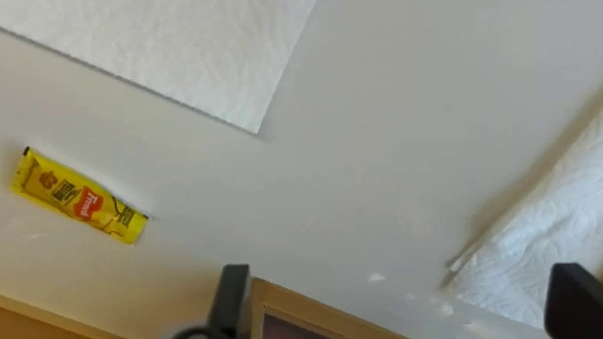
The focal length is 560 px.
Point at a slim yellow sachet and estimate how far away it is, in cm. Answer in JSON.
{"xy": [53, 185], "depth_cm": 32.3}
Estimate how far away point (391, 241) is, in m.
0.353
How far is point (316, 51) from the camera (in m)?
0.282
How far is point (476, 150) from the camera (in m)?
0.314
